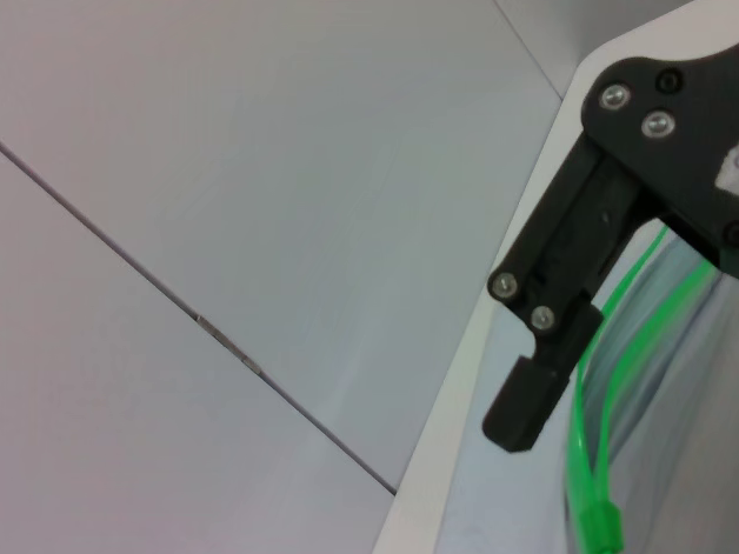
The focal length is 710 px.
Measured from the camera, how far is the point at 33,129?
327 mm

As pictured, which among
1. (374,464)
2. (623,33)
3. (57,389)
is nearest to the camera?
(57,389)

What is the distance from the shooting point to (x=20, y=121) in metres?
0.324

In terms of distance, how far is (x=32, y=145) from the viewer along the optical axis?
32.6 cm

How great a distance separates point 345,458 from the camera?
16.39 inches

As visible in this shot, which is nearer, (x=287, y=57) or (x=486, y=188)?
(x=287, y=57)

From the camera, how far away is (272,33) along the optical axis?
1.409 feet

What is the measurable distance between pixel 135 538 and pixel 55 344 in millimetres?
96

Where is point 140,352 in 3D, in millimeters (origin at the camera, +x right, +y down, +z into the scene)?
(-110, 36, 345)

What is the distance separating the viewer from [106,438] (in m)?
0.328

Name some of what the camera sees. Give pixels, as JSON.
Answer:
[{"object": "zipper", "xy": [601, 528]}]

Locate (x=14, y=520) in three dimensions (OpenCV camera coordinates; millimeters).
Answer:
(-147, 101, 298)

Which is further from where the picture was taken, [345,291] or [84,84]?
[345,291]

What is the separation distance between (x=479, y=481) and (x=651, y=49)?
42.0 centimetres

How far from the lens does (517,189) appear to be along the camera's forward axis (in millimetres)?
578

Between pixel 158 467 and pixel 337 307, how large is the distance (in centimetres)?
14.0

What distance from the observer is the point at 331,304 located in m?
0.428

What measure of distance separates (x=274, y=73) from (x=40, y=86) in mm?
137
